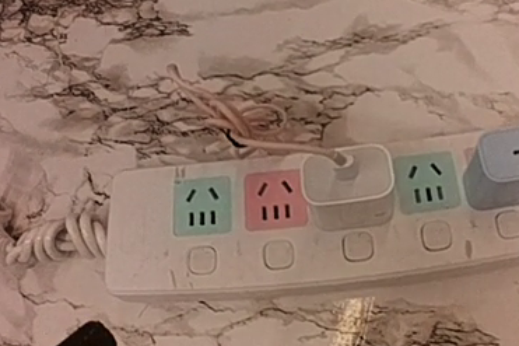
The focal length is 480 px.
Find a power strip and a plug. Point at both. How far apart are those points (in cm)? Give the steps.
Power strip: at (223, 230), depth ≈ 25.5 cm
Plug: at (350, 195), depth ≈ 21.5 cm
Gap across the image ≈ 7.1 cm
Depth gap = 25.5 − 21.5 = 4.0 cm
Total distance = √(gap across the image² + depth gap²) = √(7.1² + 4.0²) = 8.1 cm
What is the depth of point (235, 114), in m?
0.328
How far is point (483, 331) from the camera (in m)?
0.240
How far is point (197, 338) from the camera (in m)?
0.252
